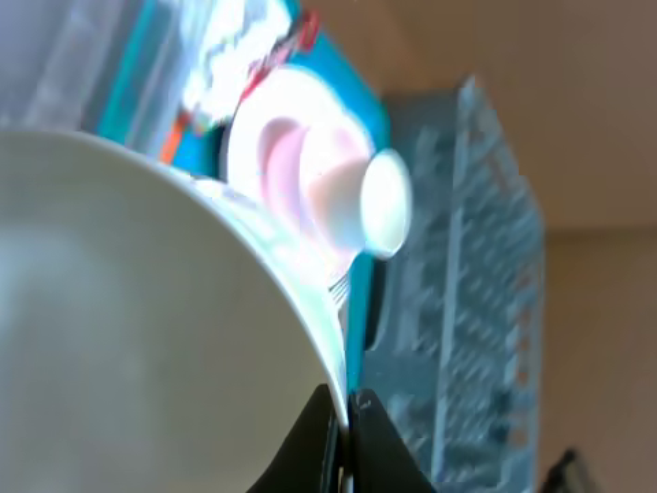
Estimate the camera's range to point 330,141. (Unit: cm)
About 35.4 cm from the camera.
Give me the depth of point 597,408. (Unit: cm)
That's 97.3 cm.
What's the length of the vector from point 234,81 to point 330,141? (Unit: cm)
I get 11.1 cm.
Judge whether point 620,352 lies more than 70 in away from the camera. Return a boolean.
False
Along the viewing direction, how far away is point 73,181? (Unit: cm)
The camera is 10.5 cm from point 73,181.
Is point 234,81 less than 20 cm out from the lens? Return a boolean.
False
